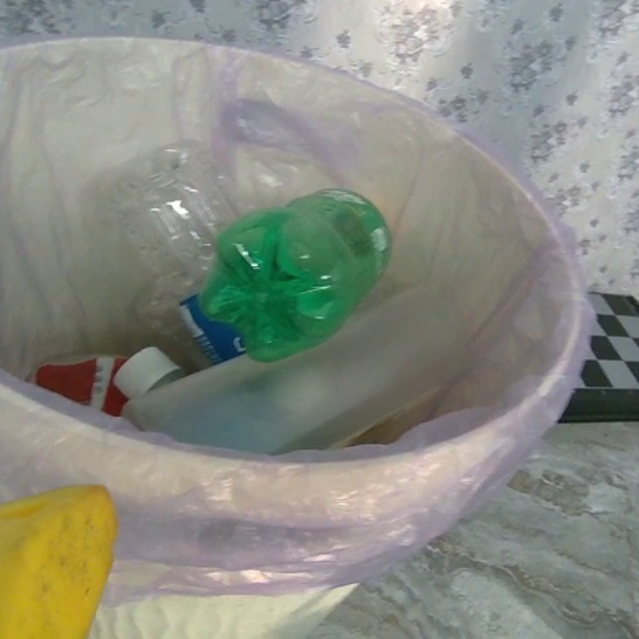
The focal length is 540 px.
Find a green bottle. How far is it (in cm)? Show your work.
Location: (291, 276)
Edge pixels: (240, 219), (350, 314)
Apparent span = √((350 - 240)² + (314 - 219)²) = 145 px
Physical span ≈ 6.1 cm
Distance = focal length × physical span / apparent span = 540 × 6.1 / 145 = 22.7 cm
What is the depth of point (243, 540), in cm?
13.9
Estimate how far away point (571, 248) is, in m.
0.239
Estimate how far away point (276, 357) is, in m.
0.225
